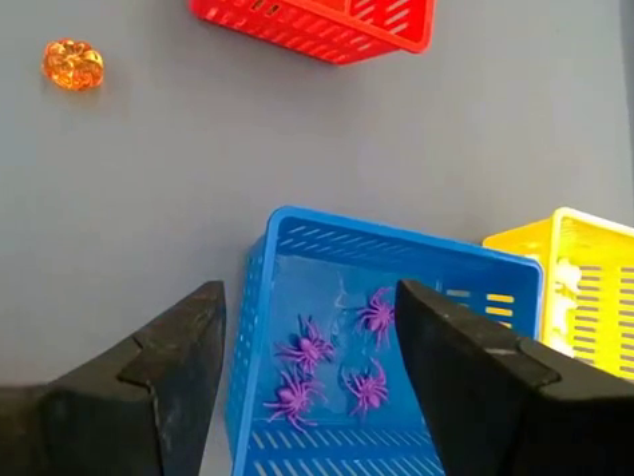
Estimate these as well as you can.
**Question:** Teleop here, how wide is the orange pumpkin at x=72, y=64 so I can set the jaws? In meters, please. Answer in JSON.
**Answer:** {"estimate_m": 0.024}

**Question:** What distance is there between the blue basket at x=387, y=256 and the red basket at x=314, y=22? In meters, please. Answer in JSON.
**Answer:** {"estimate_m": 0.114}

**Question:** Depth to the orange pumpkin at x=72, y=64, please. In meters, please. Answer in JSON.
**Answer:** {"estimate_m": 0.180}

